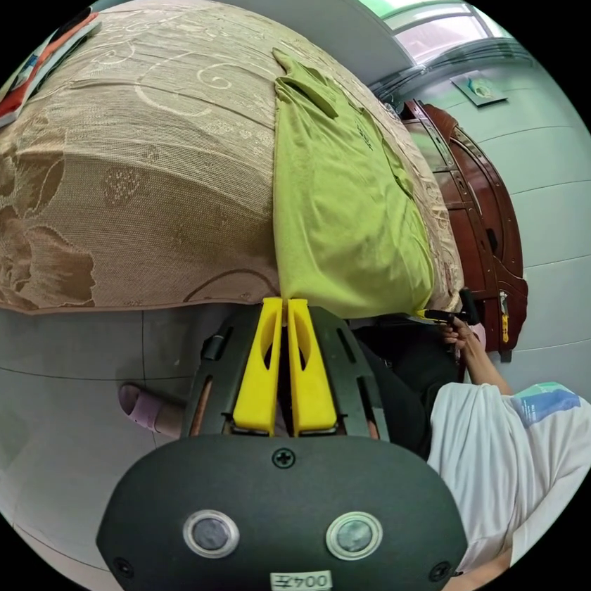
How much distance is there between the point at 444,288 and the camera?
0.907m

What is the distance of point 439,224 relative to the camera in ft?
3.956

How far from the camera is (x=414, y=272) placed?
55.6cm

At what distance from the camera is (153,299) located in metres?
0.230

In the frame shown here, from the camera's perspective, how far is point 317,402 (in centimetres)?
6.7

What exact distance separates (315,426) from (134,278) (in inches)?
9.90

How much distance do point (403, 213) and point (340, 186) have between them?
0.383 meters

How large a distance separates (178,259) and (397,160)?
1.053 meters

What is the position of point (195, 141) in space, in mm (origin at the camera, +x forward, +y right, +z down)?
(165, -106, -173)

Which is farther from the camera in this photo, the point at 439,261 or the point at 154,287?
the point at 439,261

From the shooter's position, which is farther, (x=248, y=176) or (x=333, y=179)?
(x=333, y=179)

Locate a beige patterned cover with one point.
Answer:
[119,171]

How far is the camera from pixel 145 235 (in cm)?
16.6

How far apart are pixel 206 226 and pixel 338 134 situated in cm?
42.3

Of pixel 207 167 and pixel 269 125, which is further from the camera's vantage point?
pixel 269 125

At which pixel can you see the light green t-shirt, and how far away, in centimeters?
(337, 199), 31.2 centimeters

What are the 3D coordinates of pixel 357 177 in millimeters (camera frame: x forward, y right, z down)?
(385, 139, -258)

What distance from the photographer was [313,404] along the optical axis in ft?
0.218

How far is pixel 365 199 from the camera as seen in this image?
0.383 meters
